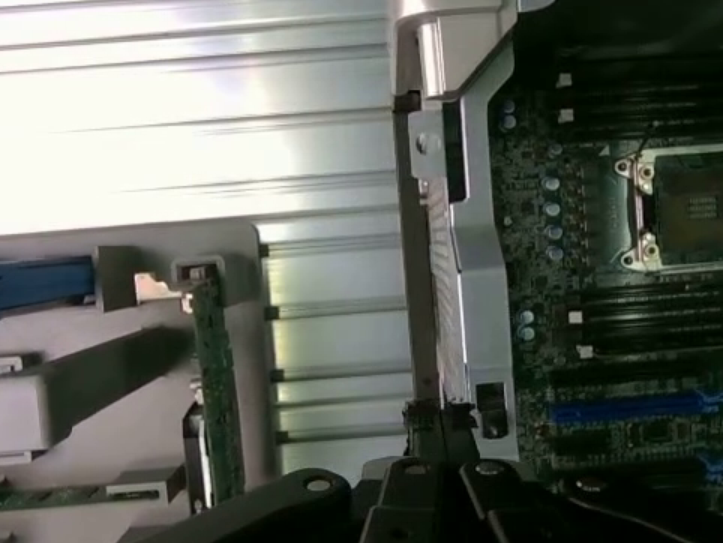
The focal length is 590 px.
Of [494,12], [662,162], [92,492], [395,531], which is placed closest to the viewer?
[395,531]

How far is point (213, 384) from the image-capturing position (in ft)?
1.016

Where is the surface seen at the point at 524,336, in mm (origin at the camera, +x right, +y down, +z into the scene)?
(97, 39, 346)

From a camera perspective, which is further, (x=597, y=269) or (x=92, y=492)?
(x=92, y=492)

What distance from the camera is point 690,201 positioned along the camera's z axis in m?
0.338

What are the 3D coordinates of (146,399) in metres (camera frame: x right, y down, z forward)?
(-0.134, 0.080, 0.381)

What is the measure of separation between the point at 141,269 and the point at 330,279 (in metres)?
0.118

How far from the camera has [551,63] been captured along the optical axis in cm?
32.9

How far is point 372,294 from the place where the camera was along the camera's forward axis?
1.221 feet

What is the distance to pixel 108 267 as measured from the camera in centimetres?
34.5

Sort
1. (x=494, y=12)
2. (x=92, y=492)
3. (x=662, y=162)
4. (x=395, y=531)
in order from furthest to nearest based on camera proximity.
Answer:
(x=92, y=492) > (x=662, y=162) > (x=494, y=12) > (x=395, y=531)

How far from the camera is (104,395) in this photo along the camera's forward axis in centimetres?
29.0

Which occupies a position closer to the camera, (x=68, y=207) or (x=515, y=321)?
(x=515, y=321)

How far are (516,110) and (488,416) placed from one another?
0.206m

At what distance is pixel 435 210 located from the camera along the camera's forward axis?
11.49 inches

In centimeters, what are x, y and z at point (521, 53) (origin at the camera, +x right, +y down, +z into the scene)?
(8.8, -12.0, 31.5)

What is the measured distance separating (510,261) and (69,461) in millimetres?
301

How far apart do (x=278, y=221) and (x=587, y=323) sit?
199 millimetres

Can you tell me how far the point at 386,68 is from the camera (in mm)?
361

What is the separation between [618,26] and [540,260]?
0.443ft

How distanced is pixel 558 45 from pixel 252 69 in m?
0.184

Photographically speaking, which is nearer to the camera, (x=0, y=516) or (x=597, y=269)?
(x=597, y=269)

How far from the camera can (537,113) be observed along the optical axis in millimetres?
340
